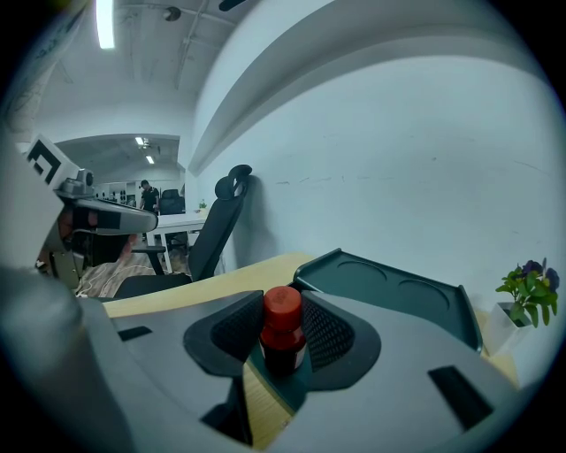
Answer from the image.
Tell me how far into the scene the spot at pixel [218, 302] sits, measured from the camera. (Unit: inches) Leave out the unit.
3.1
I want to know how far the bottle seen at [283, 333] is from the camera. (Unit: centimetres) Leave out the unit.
9.7
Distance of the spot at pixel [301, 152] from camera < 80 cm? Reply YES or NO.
YES
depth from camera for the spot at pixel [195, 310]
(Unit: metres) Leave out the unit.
0.062
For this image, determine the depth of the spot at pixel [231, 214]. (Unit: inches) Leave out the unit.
17.9
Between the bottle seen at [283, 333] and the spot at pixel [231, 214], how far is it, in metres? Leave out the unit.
0.422
